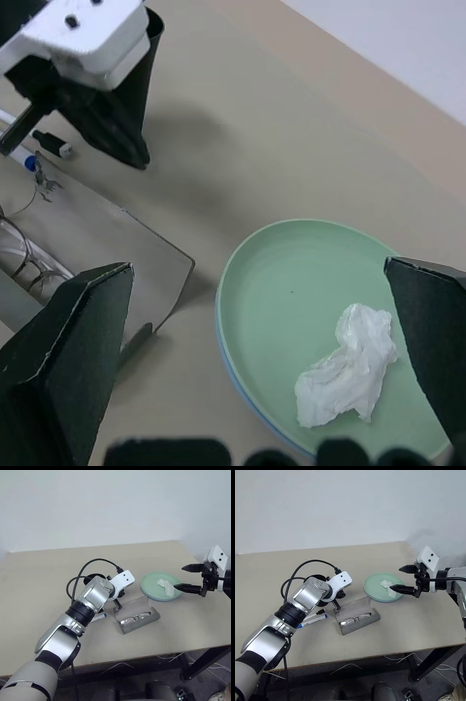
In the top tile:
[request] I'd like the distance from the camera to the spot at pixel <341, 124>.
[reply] The range from the camera to the spot at pixel <341, 124> is 50.6 centimetres.
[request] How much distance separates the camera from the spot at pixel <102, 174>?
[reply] In camera coordinates, the spot at pixel <102, 174> has a depth of 34.3 centimetres.
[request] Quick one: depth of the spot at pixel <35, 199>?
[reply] In this image, the depth of the spot at pixel <35, 199> is roughly 30.7 centimetres.
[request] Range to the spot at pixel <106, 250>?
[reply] Relative to the camera, the spot at pixel <106, 250> sits at a depth of 29.4 centimetres.
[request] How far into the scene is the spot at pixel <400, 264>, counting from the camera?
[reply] The spot at pixel <400, 264> has a depth from the camera of 9.7 centimetres.
